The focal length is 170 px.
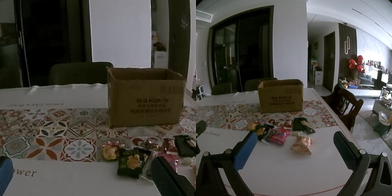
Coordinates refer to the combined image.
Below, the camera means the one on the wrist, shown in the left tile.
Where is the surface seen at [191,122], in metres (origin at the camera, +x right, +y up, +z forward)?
(0.334, -0.080, 0.521)

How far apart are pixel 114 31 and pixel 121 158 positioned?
1.393 meters

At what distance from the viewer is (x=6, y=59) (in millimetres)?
1697

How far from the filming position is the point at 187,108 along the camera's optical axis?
0.619 metres

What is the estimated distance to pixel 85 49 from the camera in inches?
62.04

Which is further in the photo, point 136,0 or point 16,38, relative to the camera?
point 16,38

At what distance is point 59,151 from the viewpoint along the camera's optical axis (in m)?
0.403

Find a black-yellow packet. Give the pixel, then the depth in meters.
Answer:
(129, 161), 0.344 meters

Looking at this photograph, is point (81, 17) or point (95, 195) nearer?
point (95, 195)

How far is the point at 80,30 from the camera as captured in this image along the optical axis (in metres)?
1.593

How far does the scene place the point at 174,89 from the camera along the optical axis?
45.8 cm

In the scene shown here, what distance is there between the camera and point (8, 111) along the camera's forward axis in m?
0.622

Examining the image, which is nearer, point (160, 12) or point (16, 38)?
point (16, 38)

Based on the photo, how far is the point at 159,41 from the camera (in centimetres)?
374.7

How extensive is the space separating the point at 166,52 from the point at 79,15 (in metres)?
2.631

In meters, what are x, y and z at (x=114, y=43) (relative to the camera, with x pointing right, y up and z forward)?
(0.169, 0.532, 1.558)

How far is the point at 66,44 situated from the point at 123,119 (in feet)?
4.680

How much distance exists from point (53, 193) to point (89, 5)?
5.076 ft
